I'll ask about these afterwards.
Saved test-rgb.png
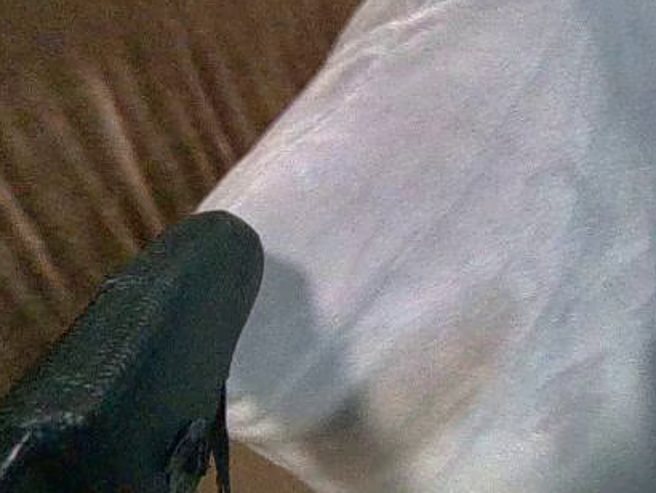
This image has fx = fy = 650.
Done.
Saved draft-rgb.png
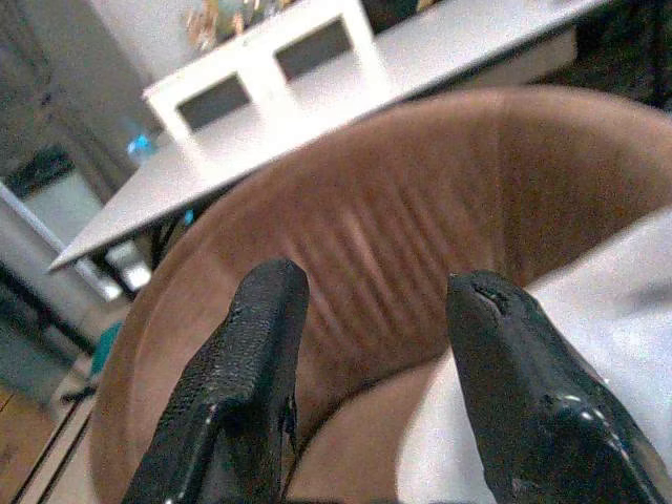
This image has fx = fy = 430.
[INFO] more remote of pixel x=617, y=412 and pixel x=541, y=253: pixel x=541, y=253
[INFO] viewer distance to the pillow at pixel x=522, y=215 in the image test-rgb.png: 5.7 inches
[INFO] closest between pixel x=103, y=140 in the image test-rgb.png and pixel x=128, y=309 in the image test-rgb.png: pixel x=128, y=309 in the image test-rgb.png
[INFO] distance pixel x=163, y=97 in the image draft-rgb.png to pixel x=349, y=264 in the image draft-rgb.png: 37.8 inches
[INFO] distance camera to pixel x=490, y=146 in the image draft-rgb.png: 22.1 inches
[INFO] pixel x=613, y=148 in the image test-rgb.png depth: 5.8 inches
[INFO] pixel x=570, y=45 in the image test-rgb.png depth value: 5.8 inches
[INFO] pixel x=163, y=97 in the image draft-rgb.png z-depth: 49.7 inches
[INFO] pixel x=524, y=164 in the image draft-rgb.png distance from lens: 21.1 inches
